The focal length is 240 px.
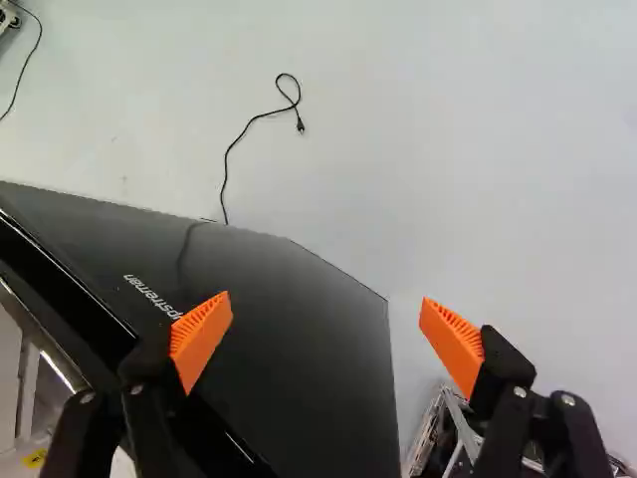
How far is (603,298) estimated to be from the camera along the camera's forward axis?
736 millimetres

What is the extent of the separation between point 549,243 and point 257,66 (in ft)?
4.410

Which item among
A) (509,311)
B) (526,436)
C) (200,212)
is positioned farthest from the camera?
(200,212)

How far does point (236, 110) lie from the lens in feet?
3.485

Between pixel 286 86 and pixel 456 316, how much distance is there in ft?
3.825

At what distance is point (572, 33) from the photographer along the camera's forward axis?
0.782 metres

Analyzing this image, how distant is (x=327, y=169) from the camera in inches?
37.56

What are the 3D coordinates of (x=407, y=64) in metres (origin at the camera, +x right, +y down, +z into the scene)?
(0.300, -0.714, 0.901)

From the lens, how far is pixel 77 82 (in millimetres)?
1315

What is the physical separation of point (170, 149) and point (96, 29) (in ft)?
3.401

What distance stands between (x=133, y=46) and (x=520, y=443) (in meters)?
1.979

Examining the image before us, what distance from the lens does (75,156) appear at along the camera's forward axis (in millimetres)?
1287

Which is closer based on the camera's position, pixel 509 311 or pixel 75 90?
pixel 509 311

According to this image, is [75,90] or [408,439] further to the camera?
[75,90]

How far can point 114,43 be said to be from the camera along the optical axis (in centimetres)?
126.0

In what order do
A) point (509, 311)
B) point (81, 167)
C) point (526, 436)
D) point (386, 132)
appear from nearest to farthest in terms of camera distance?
1. point (526, 436)
2. point (509, 311)
3. point (386, 132)
4. point (81, 167)

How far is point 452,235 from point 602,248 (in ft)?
1.509

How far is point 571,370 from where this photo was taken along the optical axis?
738 millimetres

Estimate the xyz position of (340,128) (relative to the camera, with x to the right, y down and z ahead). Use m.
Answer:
(0.048, -0.486, 0.950)

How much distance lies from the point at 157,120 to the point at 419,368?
1610 mm

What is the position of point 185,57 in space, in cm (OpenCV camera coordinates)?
(-70.3, -94.8, 113.9)

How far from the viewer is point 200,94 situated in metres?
1.109

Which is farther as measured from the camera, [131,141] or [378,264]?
[131,141]
